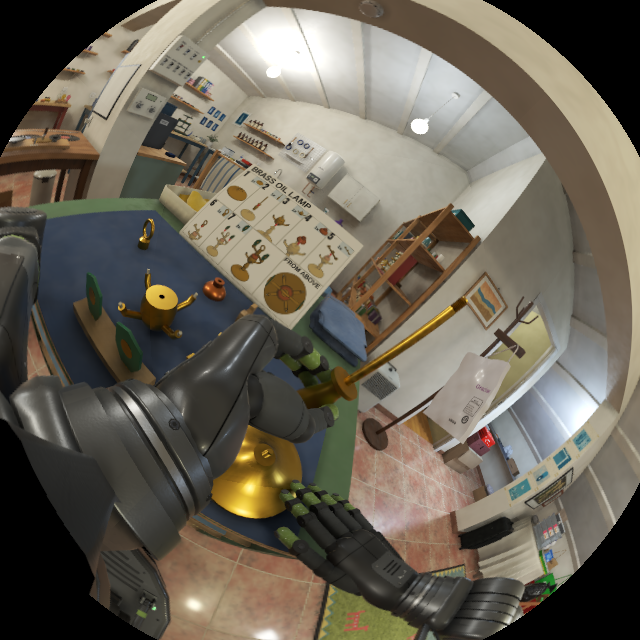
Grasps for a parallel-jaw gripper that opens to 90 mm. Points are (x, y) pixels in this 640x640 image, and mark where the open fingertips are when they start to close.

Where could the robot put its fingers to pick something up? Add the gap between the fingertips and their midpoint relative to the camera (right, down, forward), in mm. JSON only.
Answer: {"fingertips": [[133, 302], [180, 328]], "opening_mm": 86, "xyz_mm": [-234, -7, 248]}

